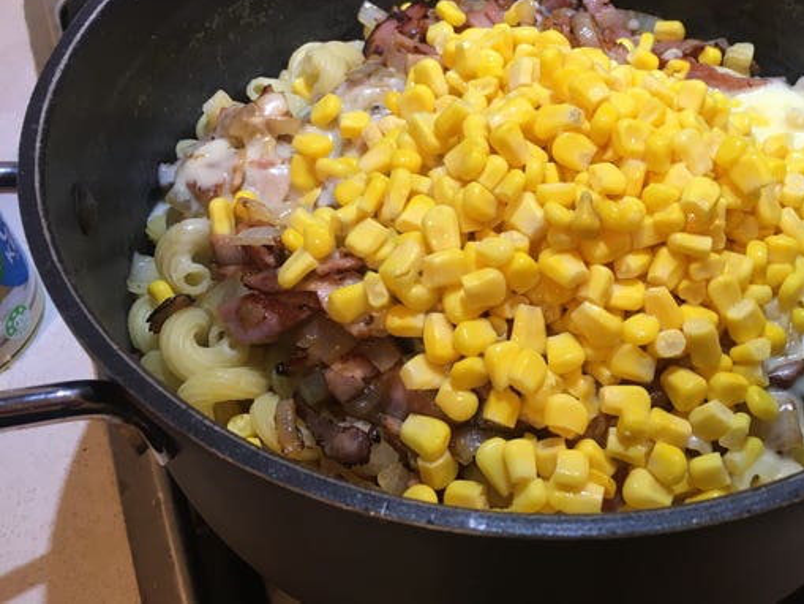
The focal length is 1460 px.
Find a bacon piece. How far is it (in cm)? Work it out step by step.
Pixel: (266, 315)
Edge pixels: (225, 323), (316, 305)
Apparent size = sqrt((316 - 225)^2 + (323 - 305)^2) = 93 px
Physical size: about 2.7 cm
Distance = focal length * physical size / apparent size = 1460 * 2.7 / 93 = 42.4 cm
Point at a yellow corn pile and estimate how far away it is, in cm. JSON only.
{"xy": [572, 261], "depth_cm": 41.8}
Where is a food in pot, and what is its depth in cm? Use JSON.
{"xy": [541, 258], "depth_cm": 41.9}
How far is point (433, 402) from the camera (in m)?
0.416
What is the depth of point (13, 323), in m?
0.509
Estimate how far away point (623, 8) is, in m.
0.561
